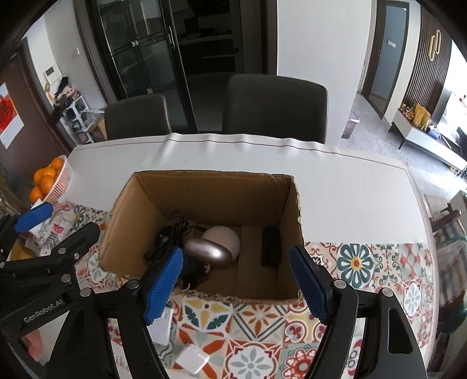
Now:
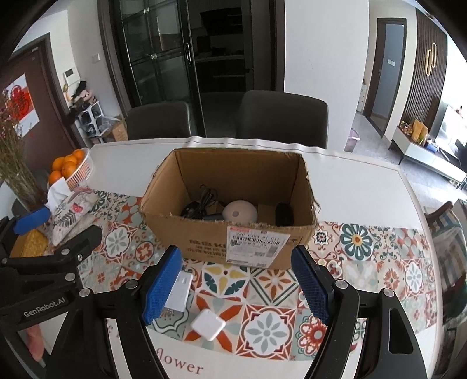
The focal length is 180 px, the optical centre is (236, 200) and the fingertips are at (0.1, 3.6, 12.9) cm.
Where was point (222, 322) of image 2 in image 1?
[204, 359]
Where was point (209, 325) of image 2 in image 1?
[193, 361]
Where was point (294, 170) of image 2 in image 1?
[284, 194]
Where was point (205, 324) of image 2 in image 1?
[189, 359]
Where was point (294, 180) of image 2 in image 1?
[284, 204]
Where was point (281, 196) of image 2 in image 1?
[269, 218]
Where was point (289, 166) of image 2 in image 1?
[277, 189]
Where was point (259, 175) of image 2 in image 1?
[240, 199]
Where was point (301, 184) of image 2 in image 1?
[292, 210]
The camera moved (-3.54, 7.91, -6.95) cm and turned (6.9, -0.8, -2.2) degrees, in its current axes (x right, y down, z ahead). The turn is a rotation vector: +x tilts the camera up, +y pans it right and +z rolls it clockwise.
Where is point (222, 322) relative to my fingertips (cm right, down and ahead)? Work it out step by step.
In image 1: (204, 359)
Lens distortion: too large to triangulate
Estimated depth ≈ 23.7 cm
Right of the camera ≈ -2.2 cm
Down from the camera ≈ 19.3 cm
Offset = (right, down, depth) - fingertips = (-2.2, 19.3, 23.7) - (0.1, 3.6, 12.9) = (-2.3, 15.7, 10.8) cm
Between the fingers? no
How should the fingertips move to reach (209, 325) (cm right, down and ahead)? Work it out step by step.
In image 1: (193, 361)
Lens distortion: too large to triangulate
Estimated depth ≈ 23.2 cm
Right of the camera ≈ -4.3 cm
Down from the camera ≈ 19.8 cm
Offset = (right, down, depth) - fingertips = (-4.3, 19.8, 23.2) - (0.1, 3.6, 12.9) = (-4.4, 16.2, 10.3) cm
Between the fingers? no
